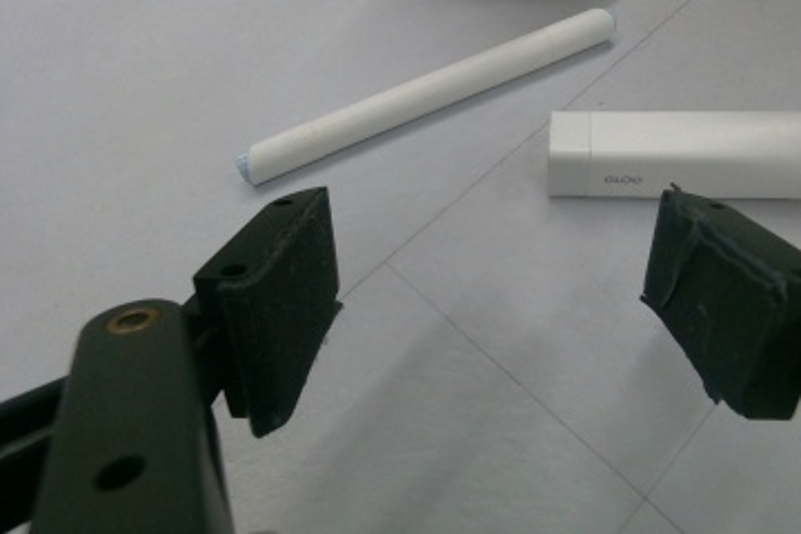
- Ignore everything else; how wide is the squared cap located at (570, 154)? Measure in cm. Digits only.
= 1.1
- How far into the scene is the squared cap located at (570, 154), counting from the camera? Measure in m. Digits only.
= 0.137
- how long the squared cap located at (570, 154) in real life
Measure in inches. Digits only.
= 0.9
